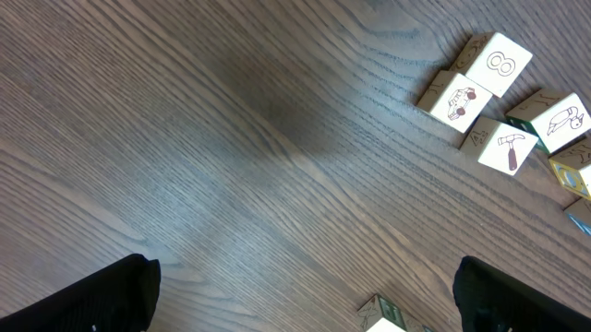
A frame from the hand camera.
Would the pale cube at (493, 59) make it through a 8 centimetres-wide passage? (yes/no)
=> Yes.
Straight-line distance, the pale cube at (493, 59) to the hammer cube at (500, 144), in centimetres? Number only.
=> 6
